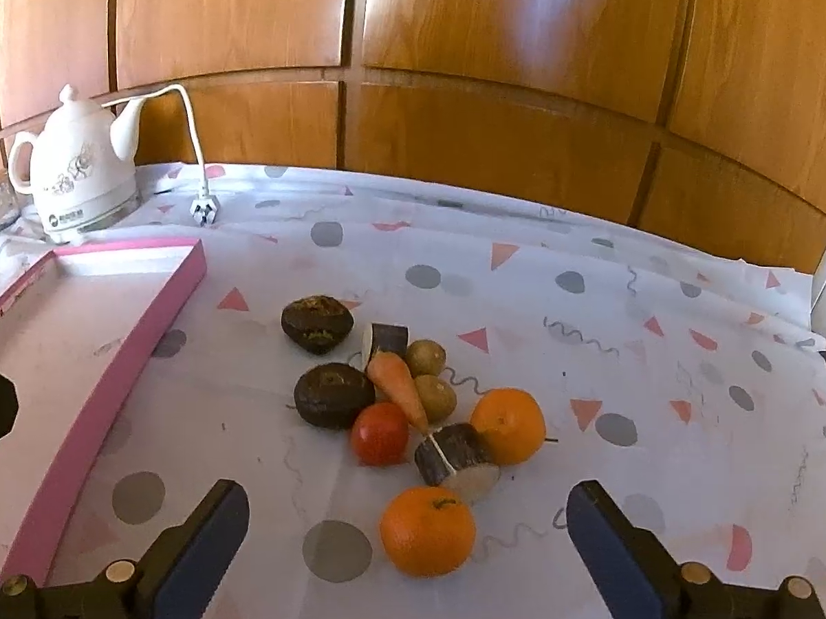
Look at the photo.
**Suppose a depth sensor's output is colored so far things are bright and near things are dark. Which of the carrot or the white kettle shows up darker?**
the carrot

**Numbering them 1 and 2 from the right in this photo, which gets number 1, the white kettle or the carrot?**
the carrot

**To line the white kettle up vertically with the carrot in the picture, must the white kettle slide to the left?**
no

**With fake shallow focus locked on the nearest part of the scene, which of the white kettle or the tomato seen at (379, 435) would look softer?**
the white kettle

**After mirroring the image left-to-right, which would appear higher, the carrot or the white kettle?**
the white kettle

